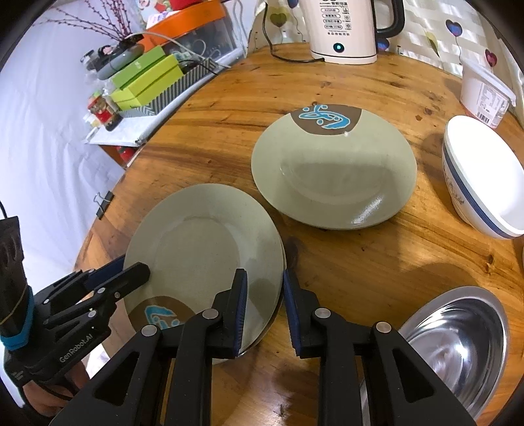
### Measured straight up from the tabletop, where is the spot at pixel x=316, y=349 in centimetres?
6.7 centimeters

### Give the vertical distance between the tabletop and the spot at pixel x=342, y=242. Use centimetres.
0.0 centimeters

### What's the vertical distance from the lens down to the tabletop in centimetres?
14.7 centimeters

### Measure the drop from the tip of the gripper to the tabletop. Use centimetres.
2.0 centimeters

